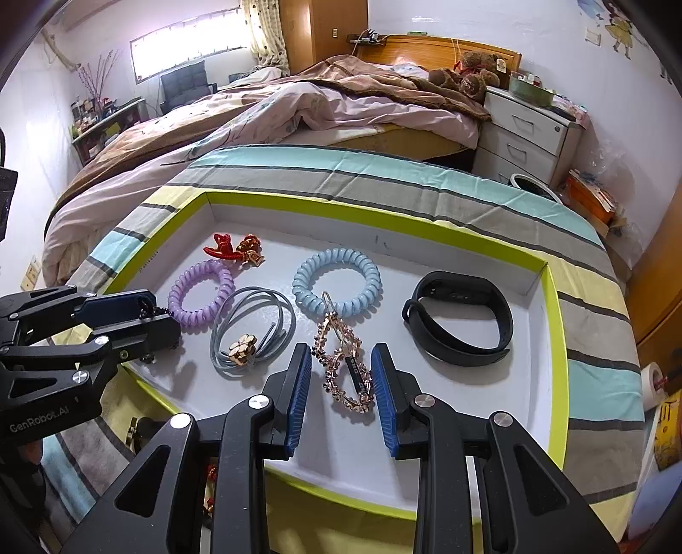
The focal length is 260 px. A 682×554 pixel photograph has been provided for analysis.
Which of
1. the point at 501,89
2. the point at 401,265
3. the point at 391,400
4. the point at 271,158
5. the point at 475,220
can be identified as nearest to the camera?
the point at 391,400

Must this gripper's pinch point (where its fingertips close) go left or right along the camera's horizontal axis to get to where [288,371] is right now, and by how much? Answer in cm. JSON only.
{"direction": "left", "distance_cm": 2.1}

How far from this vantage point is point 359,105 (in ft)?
2.384

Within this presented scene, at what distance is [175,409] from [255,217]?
15.8cm

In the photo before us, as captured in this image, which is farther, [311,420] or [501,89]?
[501,89]

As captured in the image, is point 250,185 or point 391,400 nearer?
point 391,400

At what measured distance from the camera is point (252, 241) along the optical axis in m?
0.187

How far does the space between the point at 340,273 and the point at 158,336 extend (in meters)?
0.120

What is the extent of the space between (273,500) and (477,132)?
125.8 cm

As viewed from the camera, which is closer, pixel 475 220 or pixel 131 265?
pixel 131 265

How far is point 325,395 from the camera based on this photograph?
123mm

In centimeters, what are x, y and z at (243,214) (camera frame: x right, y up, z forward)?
(-8.0, 6.0, 20.5)

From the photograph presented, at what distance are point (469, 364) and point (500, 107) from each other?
45.71 inches

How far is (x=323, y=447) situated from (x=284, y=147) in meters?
0.348

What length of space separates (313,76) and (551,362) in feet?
7.113

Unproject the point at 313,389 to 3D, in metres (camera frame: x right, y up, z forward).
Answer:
(-0.013, -0.052, 0.125)

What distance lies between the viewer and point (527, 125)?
685 mm

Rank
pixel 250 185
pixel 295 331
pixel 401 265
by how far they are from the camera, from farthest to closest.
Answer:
1. pixel 250 185
2. pixel 401 265
3. pixel 295 331

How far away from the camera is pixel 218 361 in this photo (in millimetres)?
135

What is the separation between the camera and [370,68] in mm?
1300

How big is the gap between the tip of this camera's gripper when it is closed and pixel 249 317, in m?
0.063

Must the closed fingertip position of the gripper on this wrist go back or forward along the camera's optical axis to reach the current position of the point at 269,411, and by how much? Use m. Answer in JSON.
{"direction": "back", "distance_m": 0.055}

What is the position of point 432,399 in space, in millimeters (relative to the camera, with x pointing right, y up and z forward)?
(31, -38, 78)

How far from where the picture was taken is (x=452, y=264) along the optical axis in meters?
0.164

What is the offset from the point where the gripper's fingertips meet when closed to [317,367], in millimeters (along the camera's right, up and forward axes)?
(-12, -6, 3)

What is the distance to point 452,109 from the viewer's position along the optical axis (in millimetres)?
810

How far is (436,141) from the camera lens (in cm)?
86.7
